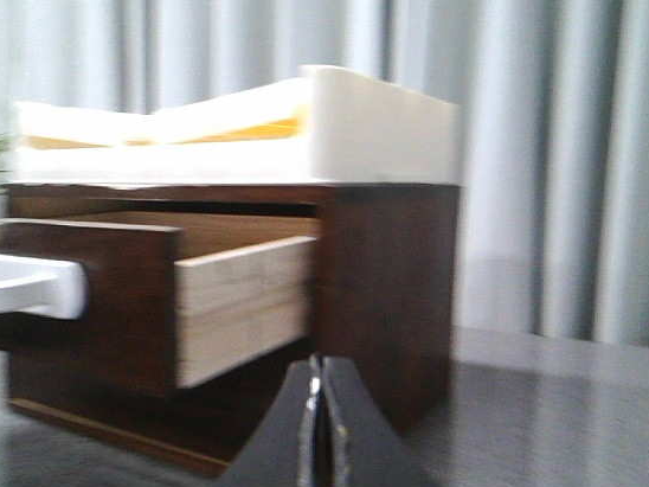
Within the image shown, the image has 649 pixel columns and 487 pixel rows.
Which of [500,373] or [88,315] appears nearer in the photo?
[88,315]

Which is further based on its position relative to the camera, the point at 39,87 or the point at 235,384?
the point at 39,87

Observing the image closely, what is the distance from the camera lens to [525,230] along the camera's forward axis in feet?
2.70

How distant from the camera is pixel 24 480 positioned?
0.42 meters

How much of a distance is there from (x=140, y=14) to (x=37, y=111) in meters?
0.67

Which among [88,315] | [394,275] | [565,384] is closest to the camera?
[88,315]

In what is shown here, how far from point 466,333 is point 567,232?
19.3 centimetres

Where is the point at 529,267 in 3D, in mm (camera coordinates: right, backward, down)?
(290, -825, 33)

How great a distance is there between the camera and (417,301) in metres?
0.47

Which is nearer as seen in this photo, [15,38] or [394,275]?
[394,275]

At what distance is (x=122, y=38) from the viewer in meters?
1.14

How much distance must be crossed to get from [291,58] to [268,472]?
94.9 cm

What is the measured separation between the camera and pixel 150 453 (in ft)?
1.47

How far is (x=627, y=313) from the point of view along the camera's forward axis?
2.510ft

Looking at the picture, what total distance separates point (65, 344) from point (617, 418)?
464 millimetres

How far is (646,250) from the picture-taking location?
0.76 m

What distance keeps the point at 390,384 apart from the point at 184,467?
0.17 metres

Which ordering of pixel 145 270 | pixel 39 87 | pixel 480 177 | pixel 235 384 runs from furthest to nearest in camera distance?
1. pixel 39 87
2. pixel 480 177
3. pixel 235 384
4. pixel 145 270

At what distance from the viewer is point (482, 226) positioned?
834mm

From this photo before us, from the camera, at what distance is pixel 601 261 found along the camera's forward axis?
2.553 feet

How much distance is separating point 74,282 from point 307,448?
0.25 m

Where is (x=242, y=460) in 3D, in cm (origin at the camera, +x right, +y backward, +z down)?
(-1.1, -7.8, 2.9)

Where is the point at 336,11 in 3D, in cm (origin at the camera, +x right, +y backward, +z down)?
(2.0, -95.5, -38.0)
